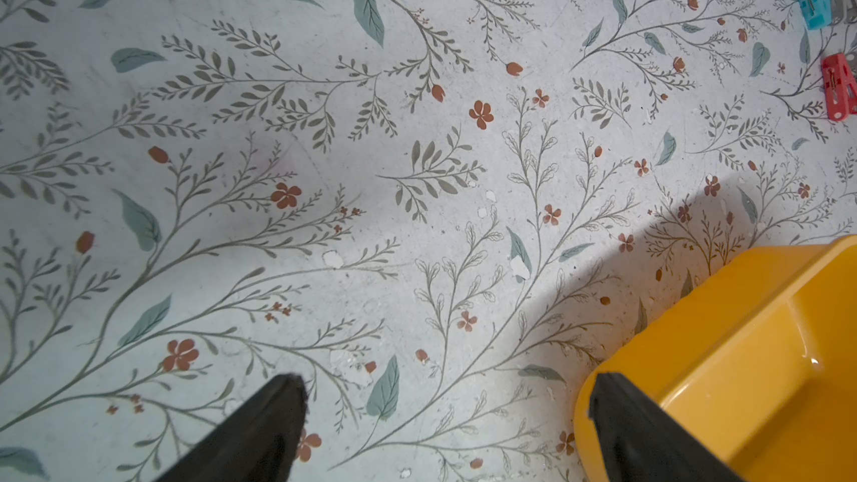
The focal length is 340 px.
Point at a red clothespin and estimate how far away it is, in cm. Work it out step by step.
Position in the image: (842, 92)
Edges: (828, 56), (848, 114)
Apparent size = √((848 - 828)² + (114 - 56)²) = 61 px
Actual size ≈ 5.5 cm
Distance from the camera = focal length · actual size / apparent size = 340 · 5.5 / 61 = 30.7 cm
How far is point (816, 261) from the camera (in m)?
0.195
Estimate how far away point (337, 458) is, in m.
0.191
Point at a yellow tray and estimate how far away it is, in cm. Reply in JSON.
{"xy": [789, 363], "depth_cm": 28.4}
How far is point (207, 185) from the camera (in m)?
0.185
